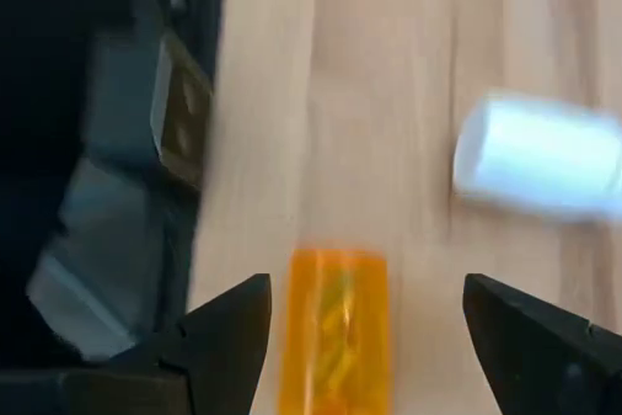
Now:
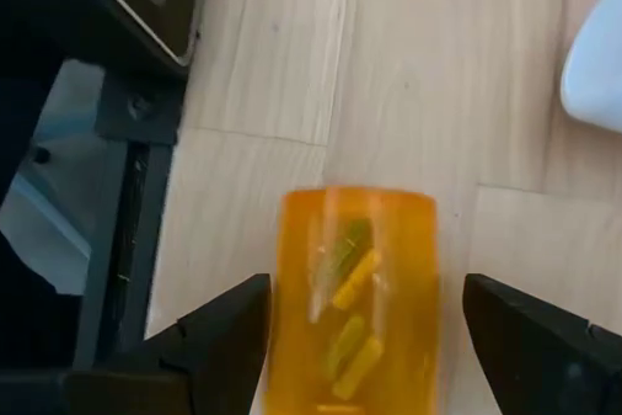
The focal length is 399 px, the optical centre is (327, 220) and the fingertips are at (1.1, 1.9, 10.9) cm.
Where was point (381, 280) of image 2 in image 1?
[354, 313]
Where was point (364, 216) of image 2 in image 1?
[341, 268]
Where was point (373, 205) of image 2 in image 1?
[347, 260]
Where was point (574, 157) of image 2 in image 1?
[468, 225]
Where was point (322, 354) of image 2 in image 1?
[315, 363]
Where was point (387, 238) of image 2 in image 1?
[357, 284]
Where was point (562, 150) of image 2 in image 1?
[459, 219]
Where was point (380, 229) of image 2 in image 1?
[352, 278]
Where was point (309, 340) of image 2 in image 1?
[306, 355]
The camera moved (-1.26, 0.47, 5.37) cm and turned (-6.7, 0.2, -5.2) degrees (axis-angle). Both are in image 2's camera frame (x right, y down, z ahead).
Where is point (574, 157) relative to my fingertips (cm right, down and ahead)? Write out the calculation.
Match in image 1: (468, 225)
Lens distortion: small
Without the rotation = (468, 225) rotated by (6.7, -0.2, 5.2) degrees = (468, 191)
Parallax in x = 468 - 574 = -106 px
Pixels from centre = 468 - 327 = 141 px
Depth = (focal length * move right - pixels from centre * move ahead) / parallax = (399 * (-1.26) - 141 * 5.37) / (-106) = (-502.74 - 757.17) / (-106) = -1259.91 / (-106) = 11.9 cm
Right of the camera = (x - centre x) * depth / focal length = (574 - 327) * 11.9 / 399 = 7.4 cm
Down from the camera = (y - centre y) * depth / focal length = (157 - 220) * 11.9 / 399 = -1.9 cm
From the fingertips = (right, down, depth) - fingertips = (7.4, -1.9, 11.9) - (1.1, 1.9, 10.9) = (6.3, -3.8, 1.0) cm
Is that point where the fingertips would close? no
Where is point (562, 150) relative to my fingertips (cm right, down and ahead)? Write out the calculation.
Match in image 1: (459, 219)
Lens distortion: small
Without the rotation = (459, 219) rotated by (6.7, -0.2, 5.2) degrees = (460, 184)
Parallax in x = 460 - 562 = -102 px
Pixels from centre = 460 - 327 = 133 px
Depth = (focal length * move right - pixels from centre * move ahead) / parallax = (399 * (-1.26) - 133 * 5.37) / (-102) = (-502.74 - 714.21) / (-102) = -1216.95 / (-102) = 11.9 cm
Right of the camera = (x - centre x) * depth / focal length = (562 - 327) * 11.9 / 399 = 7.0 cm
Down from the camera = (y - centre y) * depth / focal length = (150 - 220) * 11.9 / 399 = -2.1 cm
From the fingertips = (right, down, depth) - fingertips = (7.0, -2.1, 11.9) - (1.1, 1.9, 10.9) = (5.9, -4.0, 1.0) cm
Is that point where the fingertips would close? no
